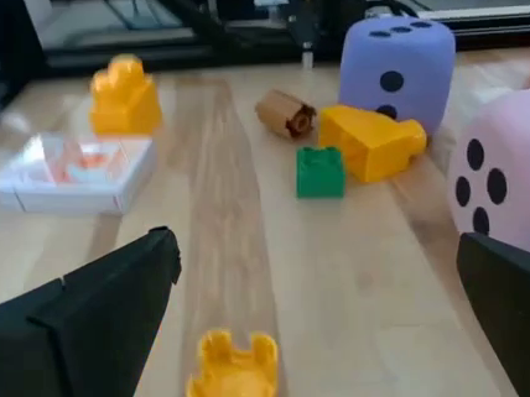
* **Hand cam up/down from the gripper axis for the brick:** down
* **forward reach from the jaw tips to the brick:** 0.035 m
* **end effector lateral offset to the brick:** left: 0.030 m
